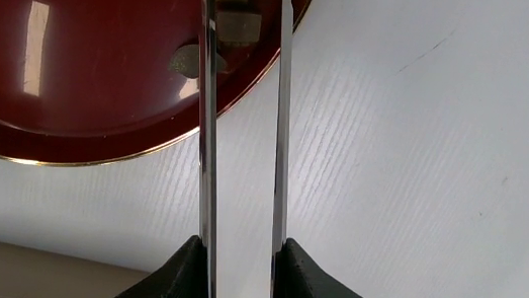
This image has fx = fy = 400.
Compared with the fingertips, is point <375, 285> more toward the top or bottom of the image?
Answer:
Bottom.
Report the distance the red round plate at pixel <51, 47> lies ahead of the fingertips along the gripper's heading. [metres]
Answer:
0.126 m.
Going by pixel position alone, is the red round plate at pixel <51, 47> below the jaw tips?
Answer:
No.
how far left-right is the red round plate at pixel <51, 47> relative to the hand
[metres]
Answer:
Left 0.111 m.
